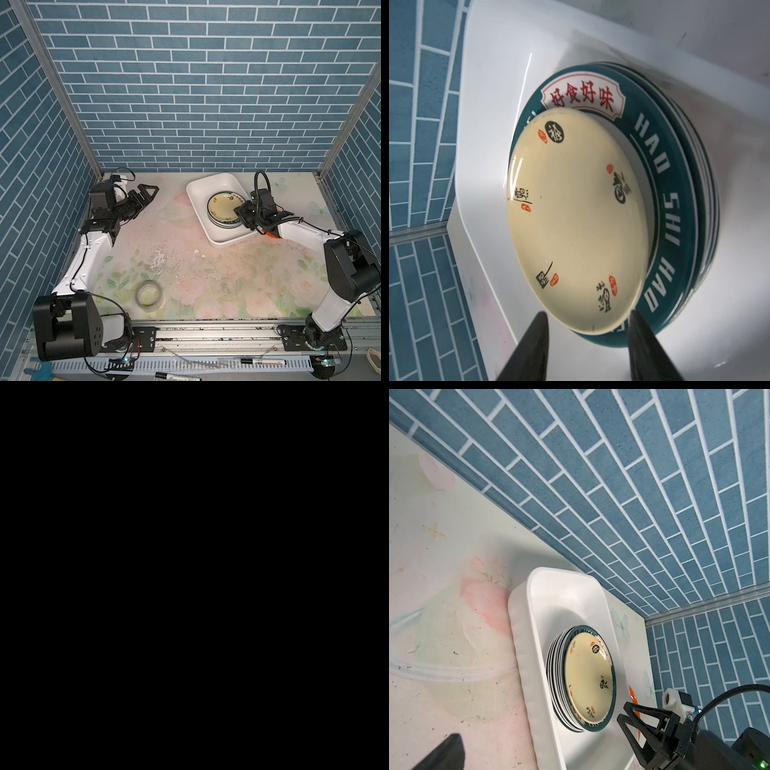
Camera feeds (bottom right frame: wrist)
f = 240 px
Is the plastic bin located at column 542, row 602 less than 900 millimetres from where the fingers end?
A. Yes B. No
Answer:
A. Yes
